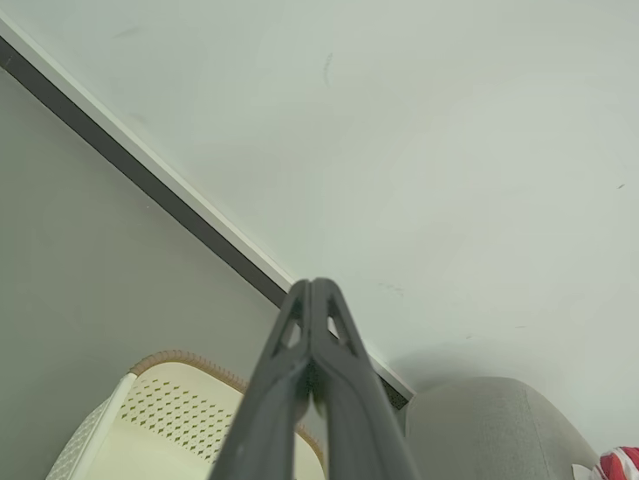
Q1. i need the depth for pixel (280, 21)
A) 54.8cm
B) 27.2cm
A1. A

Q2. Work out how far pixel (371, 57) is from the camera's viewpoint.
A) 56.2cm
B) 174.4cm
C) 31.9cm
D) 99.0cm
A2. A

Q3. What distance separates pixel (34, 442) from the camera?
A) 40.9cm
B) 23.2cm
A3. A

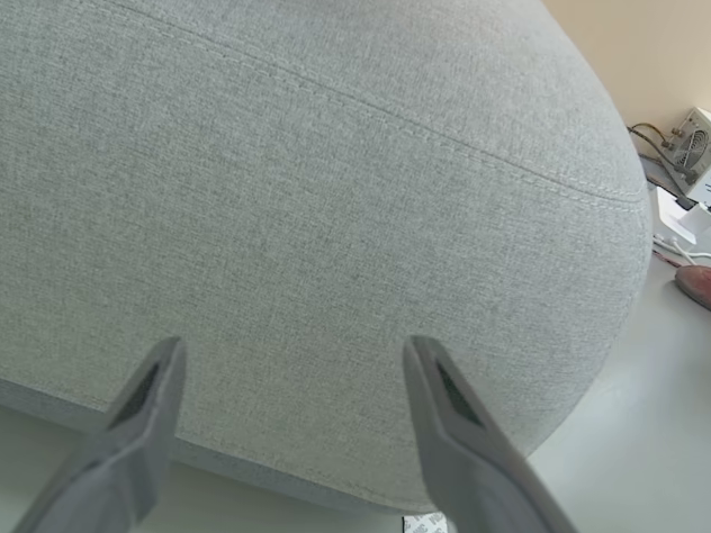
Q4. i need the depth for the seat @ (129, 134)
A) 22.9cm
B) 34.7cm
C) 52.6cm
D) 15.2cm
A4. A

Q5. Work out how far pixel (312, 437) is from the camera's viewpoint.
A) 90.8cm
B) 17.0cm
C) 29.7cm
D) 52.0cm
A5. C

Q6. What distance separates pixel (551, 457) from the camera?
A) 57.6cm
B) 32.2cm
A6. A

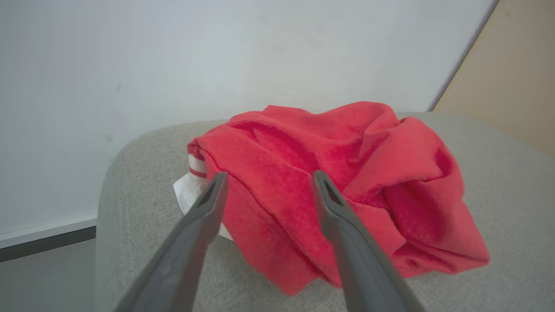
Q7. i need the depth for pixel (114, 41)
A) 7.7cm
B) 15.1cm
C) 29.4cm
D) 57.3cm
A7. C

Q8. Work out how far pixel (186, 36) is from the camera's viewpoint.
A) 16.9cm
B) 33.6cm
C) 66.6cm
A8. B

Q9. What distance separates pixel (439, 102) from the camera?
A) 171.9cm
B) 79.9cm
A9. B

